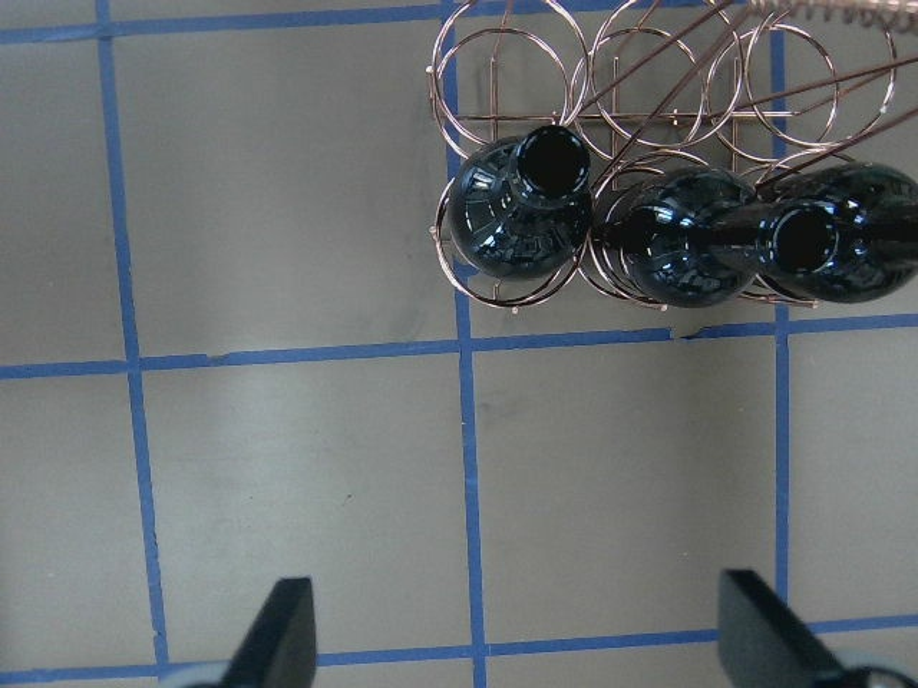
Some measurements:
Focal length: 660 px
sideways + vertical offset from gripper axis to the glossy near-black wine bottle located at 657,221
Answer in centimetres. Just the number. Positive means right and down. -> +8.2, -10.3
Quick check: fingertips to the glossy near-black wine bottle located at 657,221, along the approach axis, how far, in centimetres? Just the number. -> 17.2
